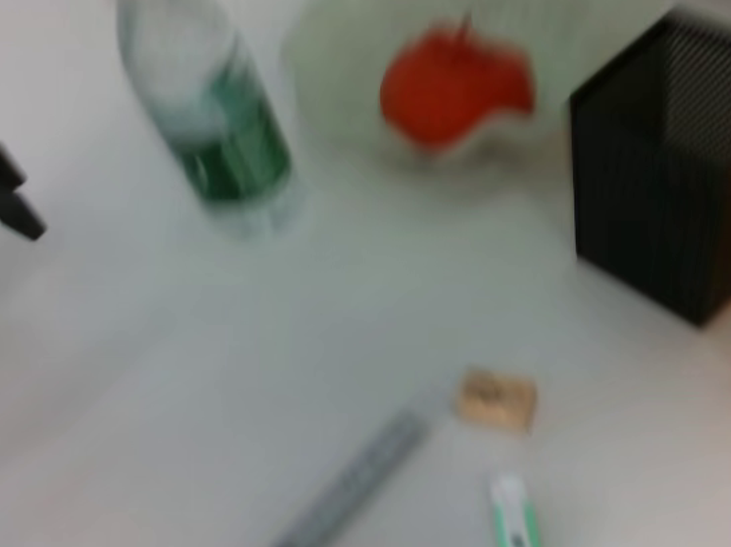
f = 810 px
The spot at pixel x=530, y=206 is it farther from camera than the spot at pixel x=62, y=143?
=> No
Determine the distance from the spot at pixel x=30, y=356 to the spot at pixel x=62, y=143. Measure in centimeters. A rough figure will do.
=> The distance is about 16 cm.
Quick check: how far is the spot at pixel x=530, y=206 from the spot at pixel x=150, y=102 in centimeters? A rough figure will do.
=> Just about 20 cm.
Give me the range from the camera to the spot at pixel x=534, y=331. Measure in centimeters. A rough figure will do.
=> I'd say 37 cm.
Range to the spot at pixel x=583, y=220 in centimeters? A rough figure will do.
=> Roughly 38 cm.
